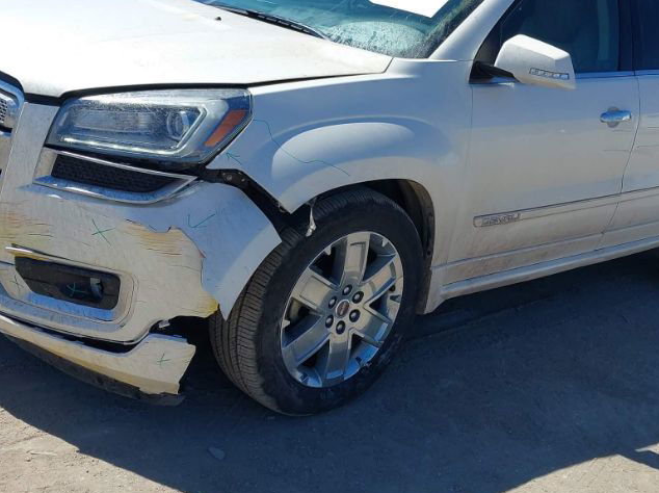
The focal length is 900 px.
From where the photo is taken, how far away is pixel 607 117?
4172 mm

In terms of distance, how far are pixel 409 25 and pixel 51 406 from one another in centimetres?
201

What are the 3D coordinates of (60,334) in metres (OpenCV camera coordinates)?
(-0.89, 0.29, 3.08)

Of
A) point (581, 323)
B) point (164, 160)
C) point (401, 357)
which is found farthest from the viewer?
point (581, 323)

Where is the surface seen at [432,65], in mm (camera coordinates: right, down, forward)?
(405, -711, 3494)

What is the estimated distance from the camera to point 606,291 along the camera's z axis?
18.1 feet

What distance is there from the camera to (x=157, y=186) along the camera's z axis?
292 cm

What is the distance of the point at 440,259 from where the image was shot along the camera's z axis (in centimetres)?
375

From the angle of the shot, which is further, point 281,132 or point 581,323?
point 581,323

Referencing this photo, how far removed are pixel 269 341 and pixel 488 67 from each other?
4.71 feet

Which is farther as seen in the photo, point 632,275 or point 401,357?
point 632,275

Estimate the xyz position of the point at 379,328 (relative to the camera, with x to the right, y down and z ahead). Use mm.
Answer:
(203, 324, 3634)

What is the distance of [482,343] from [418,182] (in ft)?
4.28

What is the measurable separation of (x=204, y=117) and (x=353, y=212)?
66 cm

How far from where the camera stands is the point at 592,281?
5.64m

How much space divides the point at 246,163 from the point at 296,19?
117 centimetres

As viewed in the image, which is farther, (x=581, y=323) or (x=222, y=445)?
(x=581, y=323)

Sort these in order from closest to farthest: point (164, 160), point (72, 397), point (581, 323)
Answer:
point (164, 160) < point (72, 397) < point (581, 323)

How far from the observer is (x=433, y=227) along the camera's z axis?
3.63 m

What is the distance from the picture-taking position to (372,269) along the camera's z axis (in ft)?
11.5

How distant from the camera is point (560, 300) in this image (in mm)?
5224

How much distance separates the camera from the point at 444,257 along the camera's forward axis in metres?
3.76

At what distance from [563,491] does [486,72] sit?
1664 millimetres
